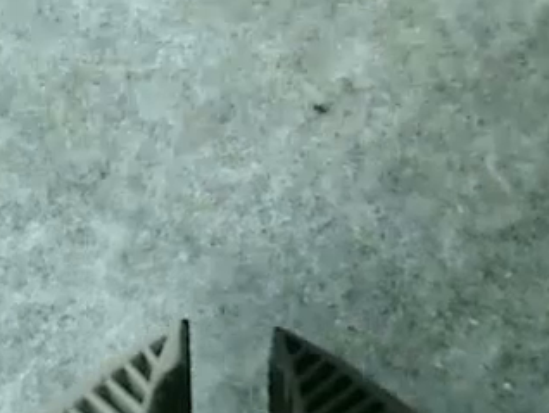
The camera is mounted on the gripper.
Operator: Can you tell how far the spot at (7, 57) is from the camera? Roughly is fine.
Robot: Approximately 16 centimeters
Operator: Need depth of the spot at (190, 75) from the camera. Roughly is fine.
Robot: Approximately 15 centimeters
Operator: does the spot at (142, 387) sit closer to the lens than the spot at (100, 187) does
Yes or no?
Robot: Yes
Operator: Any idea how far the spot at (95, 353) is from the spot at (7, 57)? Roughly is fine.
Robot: Approximately 6 centimeters
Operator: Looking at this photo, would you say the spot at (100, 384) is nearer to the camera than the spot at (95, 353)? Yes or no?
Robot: Yes
